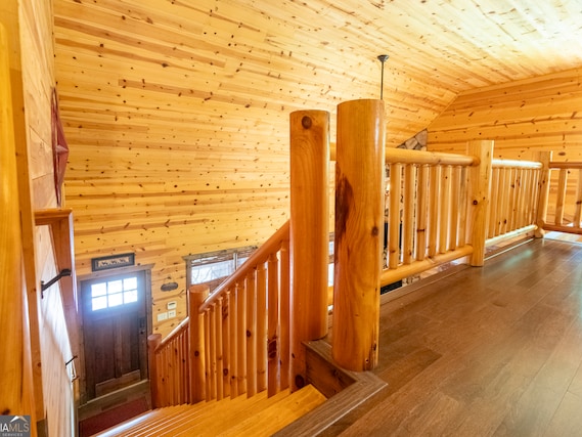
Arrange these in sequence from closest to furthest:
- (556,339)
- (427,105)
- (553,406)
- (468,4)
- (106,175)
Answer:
(553,406) < (556,339) < (468,4) < (106,175) < (427,105)

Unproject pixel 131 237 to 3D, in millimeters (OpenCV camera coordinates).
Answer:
(-2209, 269, 4351)

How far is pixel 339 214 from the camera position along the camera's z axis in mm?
1164

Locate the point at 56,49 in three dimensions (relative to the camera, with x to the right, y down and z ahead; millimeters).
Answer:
(-1859, -1340, 2498)

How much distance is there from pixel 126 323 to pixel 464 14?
5.77 m

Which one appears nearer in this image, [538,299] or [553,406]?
[553,406]

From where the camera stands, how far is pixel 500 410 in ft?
3.21

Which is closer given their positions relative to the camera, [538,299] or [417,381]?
[417,381]

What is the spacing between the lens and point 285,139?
4.57m

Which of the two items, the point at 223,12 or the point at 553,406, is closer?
the point at 553,406

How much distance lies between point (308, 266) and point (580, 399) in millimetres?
1000

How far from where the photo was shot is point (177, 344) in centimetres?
277

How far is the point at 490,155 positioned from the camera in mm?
2165

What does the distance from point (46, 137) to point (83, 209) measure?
7.88ft

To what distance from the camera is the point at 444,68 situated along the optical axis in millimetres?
4228

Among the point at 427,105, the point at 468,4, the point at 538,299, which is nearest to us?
the point at 538,299

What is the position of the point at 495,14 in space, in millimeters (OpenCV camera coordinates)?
(1848, -1838, 2821)

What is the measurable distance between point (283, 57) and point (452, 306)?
2.92 m

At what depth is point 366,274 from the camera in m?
1.14

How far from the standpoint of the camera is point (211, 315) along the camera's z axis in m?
2.02

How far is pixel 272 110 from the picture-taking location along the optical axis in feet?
13.2

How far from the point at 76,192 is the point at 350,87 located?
365 cm

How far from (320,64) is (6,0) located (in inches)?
128
